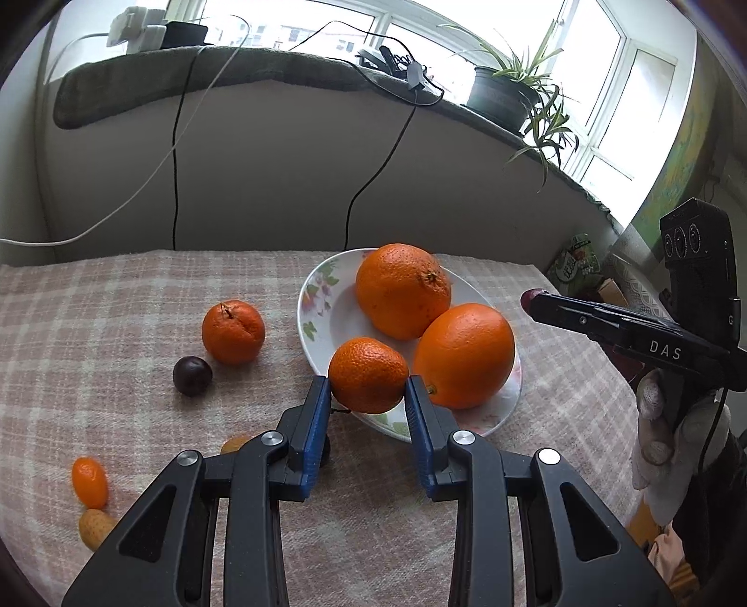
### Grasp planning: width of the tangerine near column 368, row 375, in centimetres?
Around 3.3 centimetres, I'd say.

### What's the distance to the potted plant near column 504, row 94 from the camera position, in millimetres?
The camera is 382 millimetres from the potted plant near column 504, row 94.

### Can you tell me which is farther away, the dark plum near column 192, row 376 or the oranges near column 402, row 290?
That's the oranges.

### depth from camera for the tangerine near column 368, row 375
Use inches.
4.5 inches or so.

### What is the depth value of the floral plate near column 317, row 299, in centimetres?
The depth is 19.8 centimetres.

